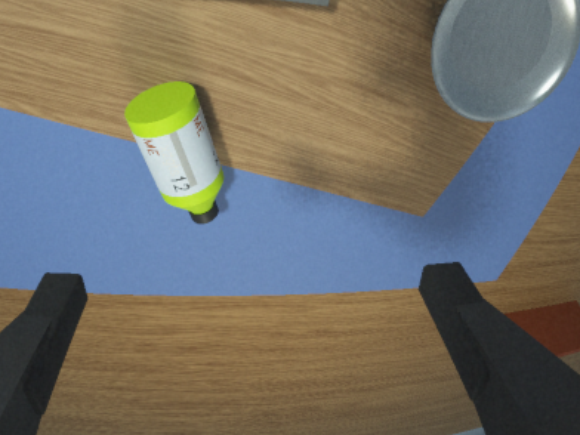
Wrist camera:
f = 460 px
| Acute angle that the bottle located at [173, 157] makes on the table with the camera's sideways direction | 80° |
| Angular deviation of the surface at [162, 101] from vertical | 0° |
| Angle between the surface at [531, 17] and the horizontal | 0° |
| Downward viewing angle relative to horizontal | 44° |
